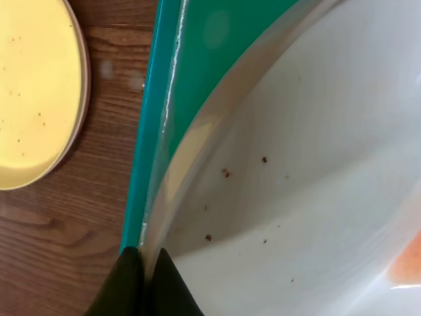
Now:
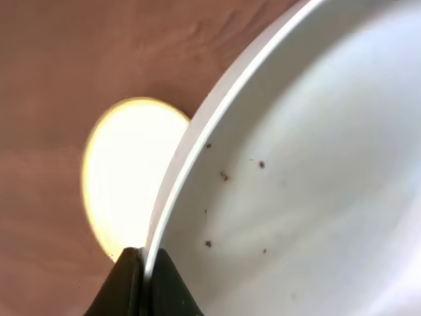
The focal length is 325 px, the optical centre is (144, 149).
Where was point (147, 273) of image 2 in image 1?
on the gripper
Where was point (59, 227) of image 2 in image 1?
out of view
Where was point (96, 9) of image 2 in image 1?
out of view
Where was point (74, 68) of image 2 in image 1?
out of view
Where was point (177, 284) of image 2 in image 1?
on the gripper
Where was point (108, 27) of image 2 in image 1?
out of view
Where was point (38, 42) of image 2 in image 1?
out of view
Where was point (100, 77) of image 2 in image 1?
out of view
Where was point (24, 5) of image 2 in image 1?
out of view
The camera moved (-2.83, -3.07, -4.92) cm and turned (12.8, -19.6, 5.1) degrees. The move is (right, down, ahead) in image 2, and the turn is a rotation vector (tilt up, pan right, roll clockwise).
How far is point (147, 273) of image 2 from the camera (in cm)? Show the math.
Same point in image 1: it moves with the camera, so can't triangulate
Depth ≈ 7.8 cm
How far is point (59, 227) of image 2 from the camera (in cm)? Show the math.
Same point in image 1: out of view, so can't triangulate
Depth ≈ 48.2 cm
